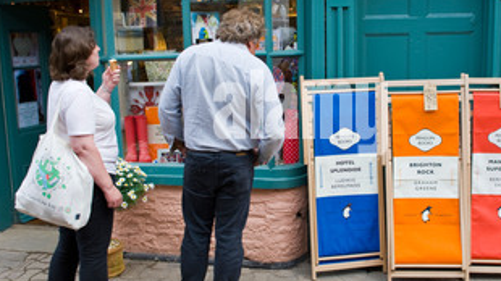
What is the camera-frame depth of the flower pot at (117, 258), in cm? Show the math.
Opposite edges: (114, 238), (116, 277)
Actual span across the view: about 30.8 cm
Span in pixels = sqrt((116 - 114)^2 + (277 - 238)^2) = 39 px
Focal length: about 520 px
Depth = focal length * actual span / span in pixels = 520 * 30.8 / 39 = 410.7 cm
